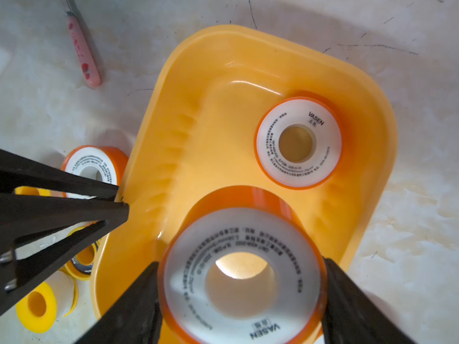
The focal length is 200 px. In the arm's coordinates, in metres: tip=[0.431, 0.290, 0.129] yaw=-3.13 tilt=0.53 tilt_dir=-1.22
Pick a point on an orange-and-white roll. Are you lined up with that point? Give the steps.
Orange-and-white roll: at (205, 260)
Going straight down, the gripper lands at: (241, 272)
Offset right in the image ≈ -0.009 m
Offset up in the image ≈ 0.015 m
Image right, in the arm's axes = (cos(yaw), sin(yaw)) = (cos(-3.13), sin(-3.13)) = (-1.000, -0.012)
Image up, in the arm's axes = (-sin(yaw), cos(yaw)) = (0.012, -1.000)
Move = offset right · image right + offset up · image up = -0.009 · (-1.000, -0.012) + 0.015 · (0.012, -1.000) = (0.009, -0.015) m
Goal = tip + move = (0.431, 0.290) + (0.009, -0.015) = (0.440, 0.275) m
Length of the move = √(0.009² + (-0.015)²) = 0.017 m
Lined up (within 0.02 m)? 0.017 < 0.02, so yes
